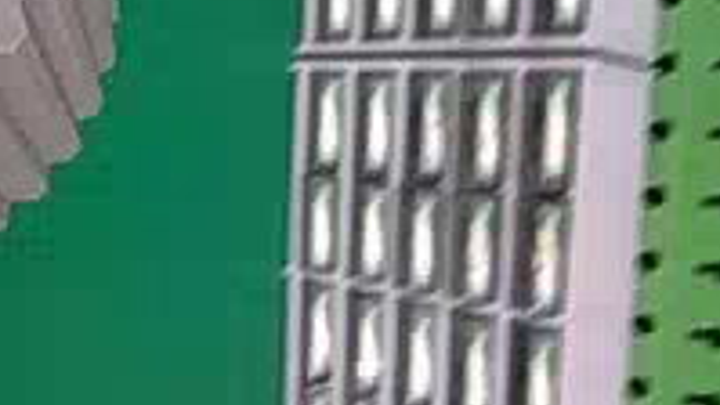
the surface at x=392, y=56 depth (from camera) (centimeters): 56
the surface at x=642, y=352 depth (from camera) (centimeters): 65
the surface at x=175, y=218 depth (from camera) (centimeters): 51
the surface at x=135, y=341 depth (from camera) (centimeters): 49
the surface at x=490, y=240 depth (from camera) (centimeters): 53
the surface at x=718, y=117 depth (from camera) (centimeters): 61
